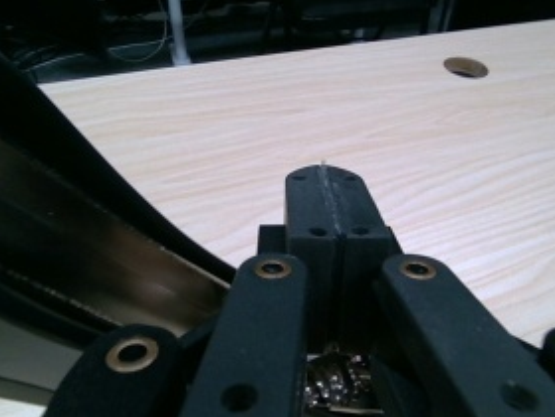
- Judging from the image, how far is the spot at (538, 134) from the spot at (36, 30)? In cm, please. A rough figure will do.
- That's roughly 171 centimeters.
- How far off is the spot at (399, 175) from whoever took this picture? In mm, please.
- Its depth is about 342 millimeters.
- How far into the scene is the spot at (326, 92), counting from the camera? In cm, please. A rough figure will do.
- 43 centimeters, roughly.
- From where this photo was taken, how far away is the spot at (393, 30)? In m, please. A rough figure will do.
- Depth: 1.48 meters.
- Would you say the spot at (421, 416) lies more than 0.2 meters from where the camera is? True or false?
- false
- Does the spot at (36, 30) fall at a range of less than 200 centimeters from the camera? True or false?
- true
